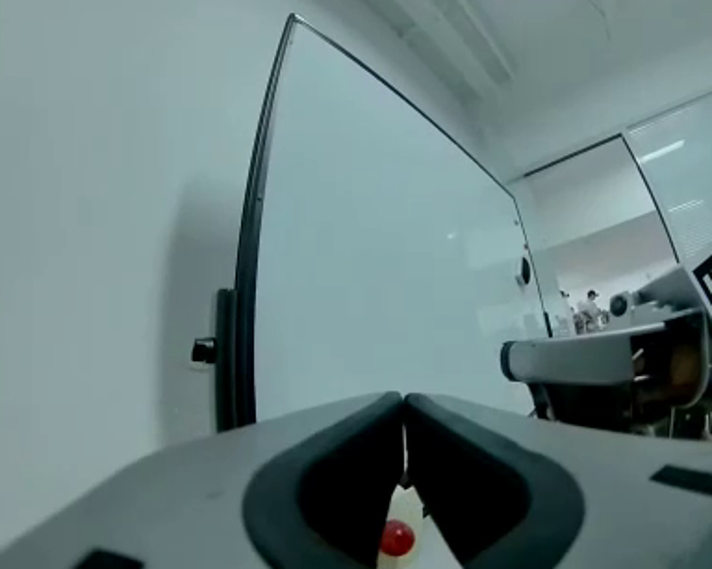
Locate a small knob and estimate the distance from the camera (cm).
(204, 351), 21 centimeters
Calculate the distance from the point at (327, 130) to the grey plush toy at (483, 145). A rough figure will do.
grey plush toy not found
